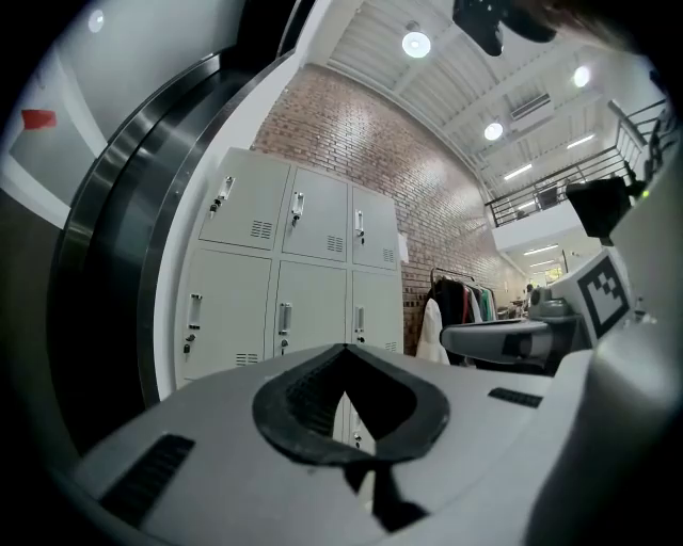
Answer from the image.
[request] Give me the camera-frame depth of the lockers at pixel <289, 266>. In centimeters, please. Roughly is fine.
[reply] I'd estimate 54 cm.
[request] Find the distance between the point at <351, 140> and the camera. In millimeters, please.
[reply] About 1453 mm from the camera.
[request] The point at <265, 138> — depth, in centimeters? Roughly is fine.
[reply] 99 cm.
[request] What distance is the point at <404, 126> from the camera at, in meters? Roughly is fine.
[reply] About 2.30 m from the camera.
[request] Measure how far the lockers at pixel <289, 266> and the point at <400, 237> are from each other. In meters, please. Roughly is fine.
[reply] 1.22 m
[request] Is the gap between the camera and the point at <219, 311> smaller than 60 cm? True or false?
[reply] true
